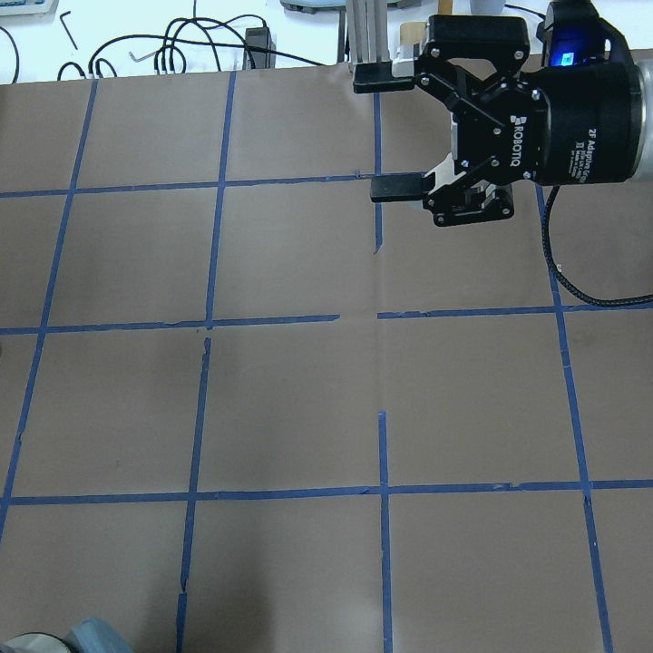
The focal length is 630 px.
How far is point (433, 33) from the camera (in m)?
0.363
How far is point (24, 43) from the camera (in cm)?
126.8
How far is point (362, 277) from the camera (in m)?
0.910
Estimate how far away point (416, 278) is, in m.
0.904
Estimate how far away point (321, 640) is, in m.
0.718
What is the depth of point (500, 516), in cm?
76.7
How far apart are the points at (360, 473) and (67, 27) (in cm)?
109.2
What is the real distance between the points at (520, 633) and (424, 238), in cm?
53.3
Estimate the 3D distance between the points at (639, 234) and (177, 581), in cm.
77.1
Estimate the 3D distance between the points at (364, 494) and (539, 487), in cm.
21.5
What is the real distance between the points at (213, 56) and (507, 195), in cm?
91.8
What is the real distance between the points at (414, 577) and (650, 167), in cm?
53.8
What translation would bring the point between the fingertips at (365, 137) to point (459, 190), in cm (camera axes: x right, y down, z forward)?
6.6, 3.4, 1.0
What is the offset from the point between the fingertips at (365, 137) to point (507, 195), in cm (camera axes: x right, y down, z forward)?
10.3, 3.4, 2.8
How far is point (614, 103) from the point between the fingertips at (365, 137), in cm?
15.8
